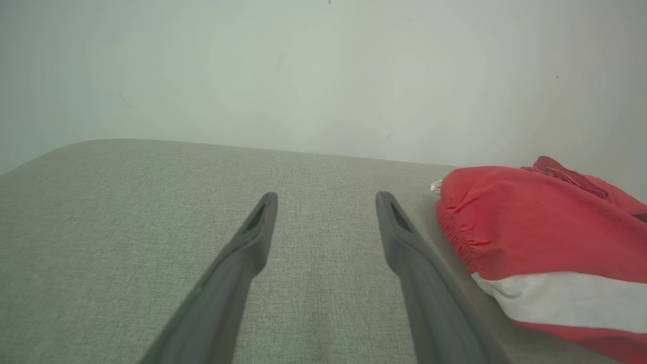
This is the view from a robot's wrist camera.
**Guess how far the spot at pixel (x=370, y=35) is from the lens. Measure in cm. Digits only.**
49.4

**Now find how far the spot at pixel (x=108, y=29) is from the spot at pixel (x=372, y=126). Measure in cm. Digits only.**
56.5

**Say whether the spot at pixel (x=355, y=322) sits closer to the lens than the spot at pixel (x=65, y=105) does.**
Yep.

